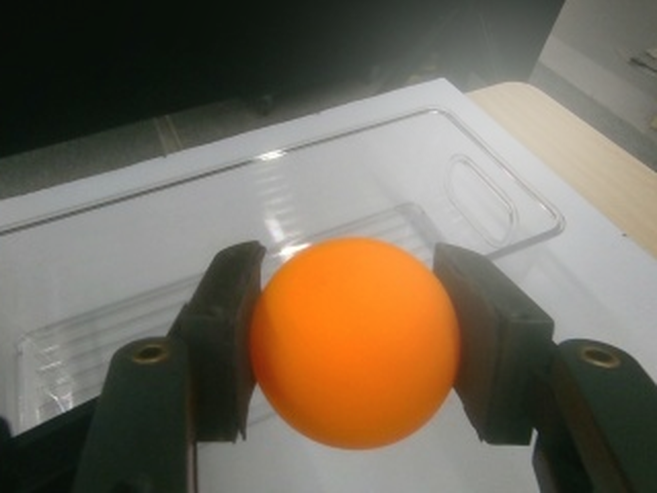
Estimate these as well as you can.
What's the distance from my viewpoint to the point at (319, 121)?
Maybe 35.6cm.

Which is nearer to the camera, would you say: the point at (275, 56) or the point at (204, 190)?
the point at (204, 190)

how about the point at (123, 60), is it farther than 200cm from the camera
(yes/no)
No

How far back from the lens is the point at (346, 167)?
It's roughly 24.9cm from the lens.

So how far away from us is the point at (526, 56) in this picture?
Looks like 123.8cm.

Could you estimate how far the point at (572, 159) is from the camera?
The depth is 36.7cm.

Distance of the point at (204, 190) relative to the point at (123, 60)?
It's about 109.0cm.

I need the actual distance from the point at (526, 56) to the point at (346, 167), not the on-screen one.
I get 121.7cm.

